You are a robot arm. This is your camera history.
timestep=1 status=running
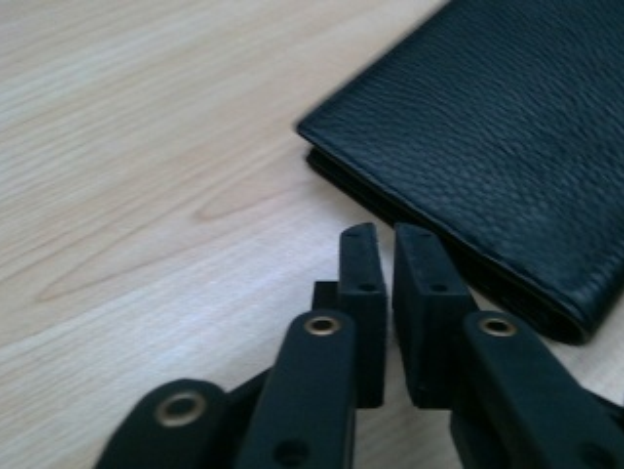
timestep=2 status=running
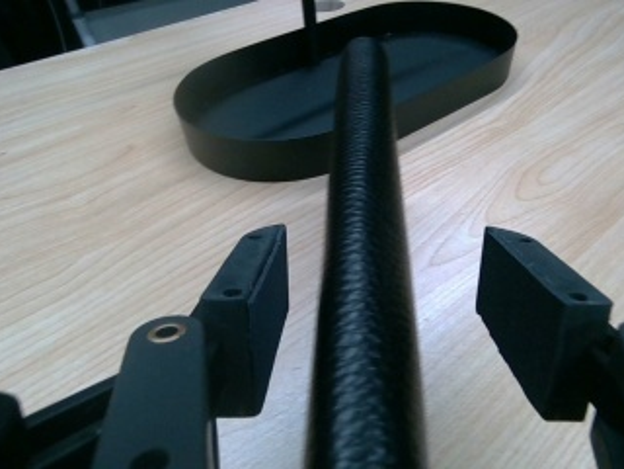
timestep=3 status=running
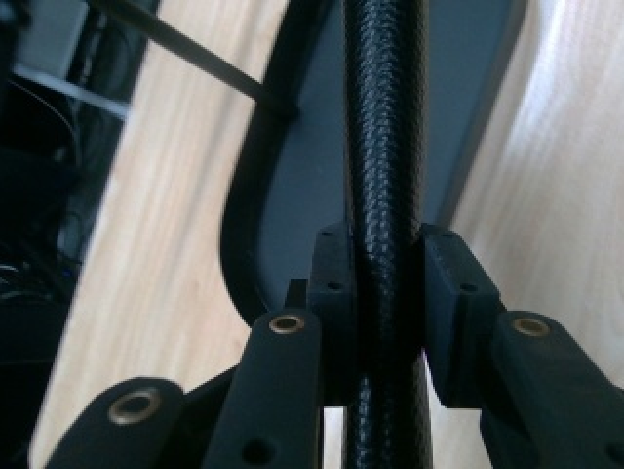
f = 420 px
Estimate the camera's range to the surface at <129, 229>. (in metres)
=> Depth: 0.422 metres.
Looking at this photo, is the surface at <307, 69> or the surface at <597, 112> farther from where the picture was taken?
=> Farther: the surface at <307, 69>
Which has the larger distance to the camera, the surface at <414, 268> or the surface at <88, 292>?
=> The surface at <88, 292> is further away.
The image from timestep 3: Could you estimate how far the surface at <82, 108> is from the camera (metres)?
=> About 1.446 metres from the camera.
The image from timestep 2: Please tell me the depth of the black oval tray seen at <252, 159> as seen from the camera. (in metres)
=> Estimated at 0.259 metres.
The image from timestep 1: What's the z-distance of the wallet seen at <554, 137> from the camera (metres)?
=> The wallet seen at <554, 137> sits about 0.118 metres away.
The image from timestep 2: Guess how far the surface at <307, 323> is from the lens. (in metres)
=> The depth is 0.191 metres.
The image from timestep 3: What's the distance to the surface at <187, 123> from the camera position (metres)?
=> It's about 0.391 metres away.
